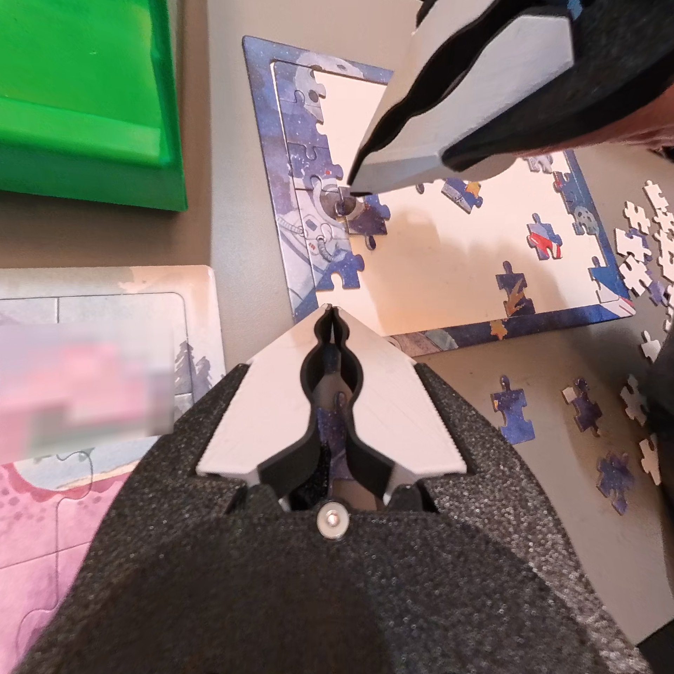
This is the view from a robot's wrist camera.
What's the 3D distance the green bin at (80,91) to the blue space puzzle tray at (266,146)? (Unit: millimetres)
87
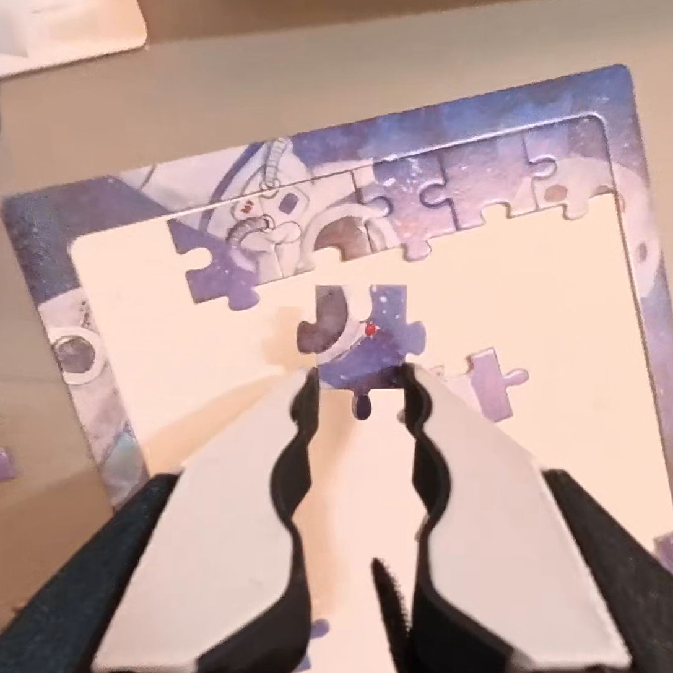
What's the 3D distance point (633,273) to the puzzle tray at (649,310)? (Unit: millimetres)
16
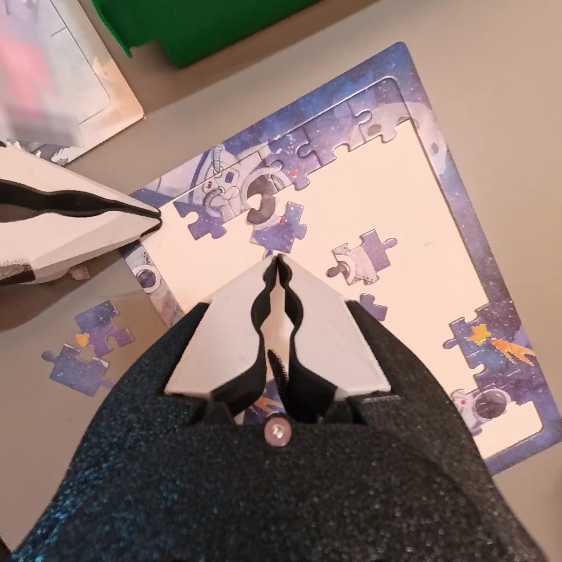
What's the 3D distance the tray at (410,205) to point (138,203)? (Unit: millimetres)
170
